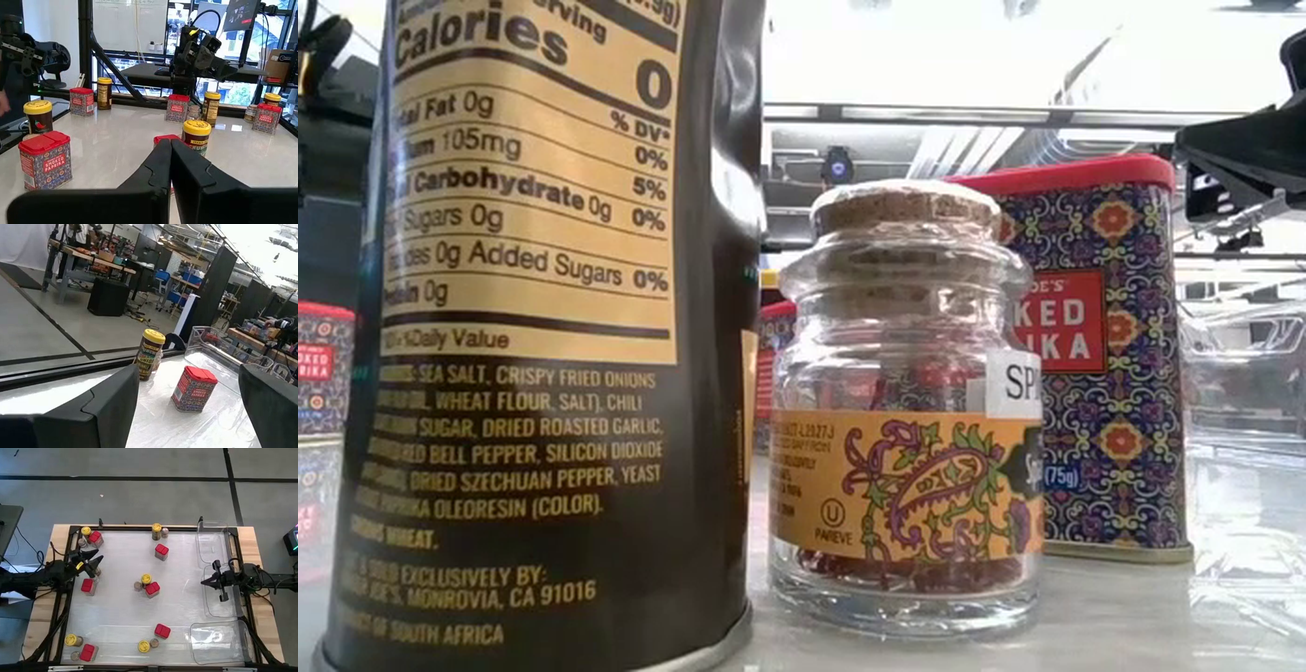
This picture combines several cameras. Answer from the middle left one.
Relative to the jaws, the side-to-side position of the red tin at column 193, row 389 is 30 millimetres right.
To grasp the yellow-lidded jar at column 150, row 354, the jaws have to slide left.
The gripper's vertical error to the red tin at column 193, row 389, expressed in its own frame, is 174 millimetres down.
